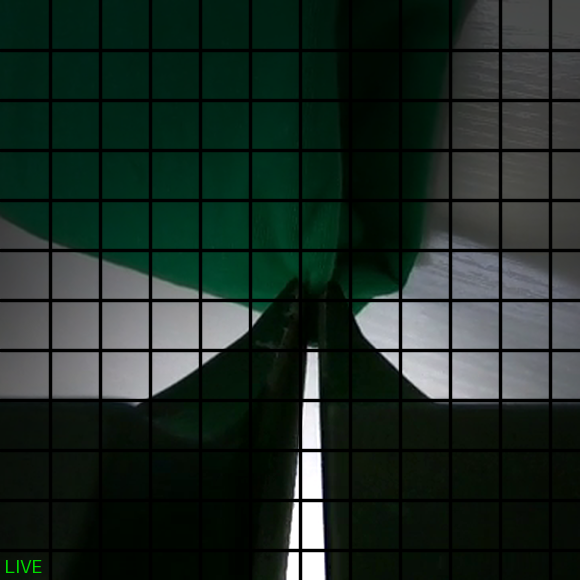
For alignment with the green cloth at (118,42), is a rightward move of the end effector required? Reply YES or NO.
NO.
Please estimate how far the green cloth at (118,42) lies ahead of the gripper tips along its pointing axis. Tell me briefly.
About 0.047 m along the axis.
